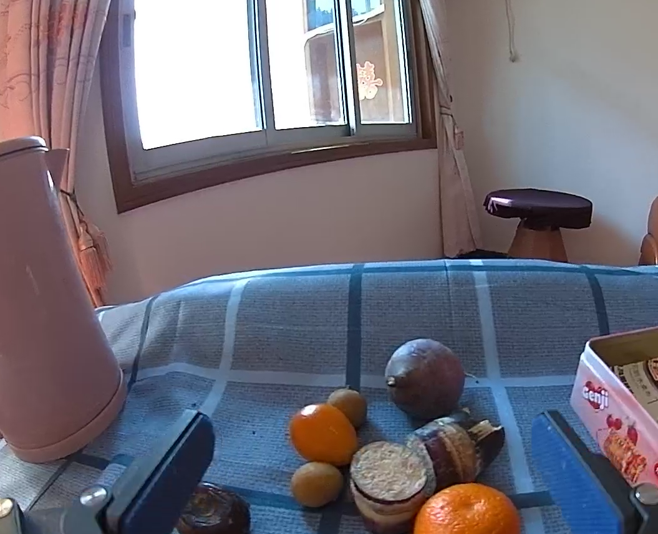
Q1. Which is nearer to us in this shot, the surface at 568,50 or the surface at 499,184?
A1. The surface at 568,50.

Q2. Please report the distance between the lens and the surface at 200,229. Use cm. Write numbers in words.
A2. One hundred fourteen centimetres.

Q3. What's the depth to the surface at 498,16, in cm? Write numbers in words.
A3. One hundred ninety-one centimetres.

Q4. camera to the surface at 401,179 distance pls
Use cm. Write numbers in words.
A4. One hundred ninety-seven centimetres.

